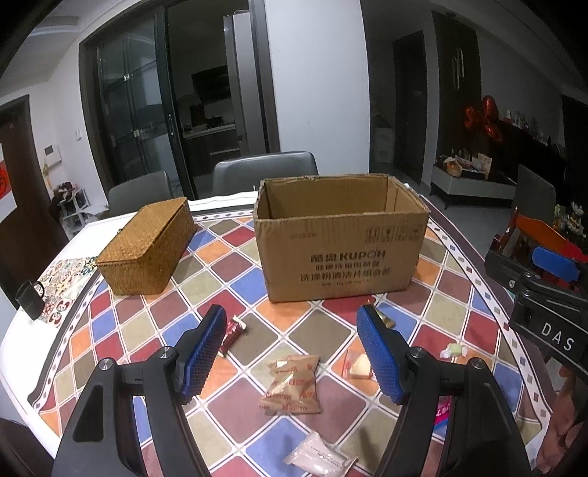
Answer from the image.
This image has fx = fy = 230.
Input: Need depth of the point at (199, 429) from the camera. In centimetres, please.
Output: 19.4 centimetres
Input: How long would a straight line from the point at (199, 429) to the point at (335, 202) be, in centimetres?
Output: 41.7 centimetres
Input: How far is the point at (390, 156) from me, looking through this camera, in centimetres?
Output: 322.7 centimetres
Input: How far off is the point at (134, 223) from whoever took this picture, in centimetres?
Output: 45.7 centimetres
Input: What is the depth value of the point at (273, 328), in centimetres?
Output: 31.9 centimetres
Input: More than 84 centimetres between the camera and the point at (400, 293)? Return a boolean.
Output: False
